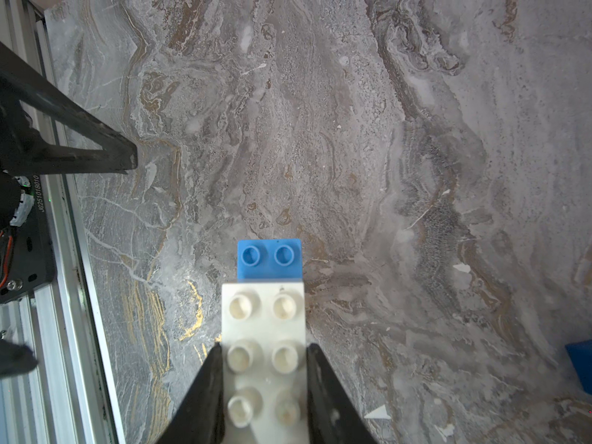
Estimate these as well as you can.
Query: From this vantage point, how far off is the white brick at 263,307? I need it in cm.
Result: Approximately 9.3 centimeters.
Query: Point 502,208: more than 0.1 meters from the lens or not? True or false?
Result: True.
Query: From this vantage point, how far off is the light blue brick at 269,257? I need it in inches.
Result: Around 4.3 inches.
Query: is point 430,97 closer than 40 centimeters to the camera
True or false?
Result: True.
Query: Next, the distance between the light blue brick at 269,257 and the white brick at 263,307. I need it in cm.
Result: They're about 2.3 centimeters apart.
